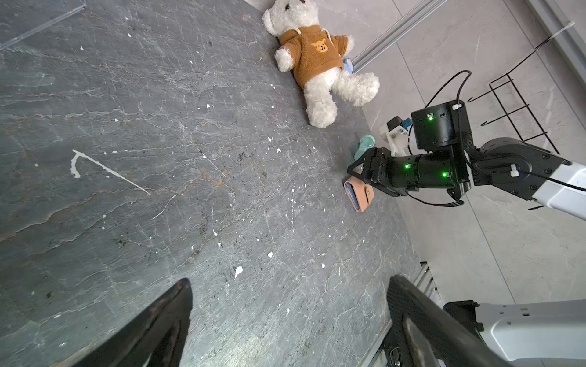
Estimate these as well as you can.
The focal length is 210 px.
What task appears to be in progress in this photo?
A robot arm appears to be reaching for or handling small items at the edge of the dark surface.
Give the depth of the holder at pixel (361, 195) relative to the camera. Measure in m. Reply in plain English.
Roughly 0.515 m from the viewpoint.
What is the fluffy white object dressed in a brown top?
A teddy bear
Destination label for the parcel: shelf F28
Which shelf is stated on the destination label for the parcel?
Shelf F28
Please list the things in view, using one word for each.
Toy, robot, gripper, table, rack, cable
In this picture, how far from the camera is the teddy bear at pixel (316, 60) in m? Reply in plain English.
Somewhere near 0.454 m.
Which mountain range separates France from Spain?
The Pyrenees separate France from Spain.
